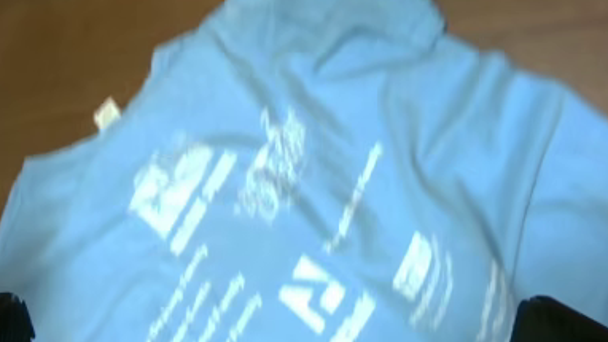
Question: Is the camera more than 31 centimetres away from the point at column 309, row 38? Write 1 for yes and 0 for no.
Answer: 1

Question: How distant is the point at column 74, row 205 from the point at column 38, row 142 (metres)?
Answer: 0.089 metres

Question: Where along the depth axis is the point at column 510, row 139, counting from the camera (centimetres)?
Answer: 36.2 centimetres

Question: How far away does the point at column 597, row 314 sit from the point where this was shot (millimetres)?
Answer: 329 millimetres

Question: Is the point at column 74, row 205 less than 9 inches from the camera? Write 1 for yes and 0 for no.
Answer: 0

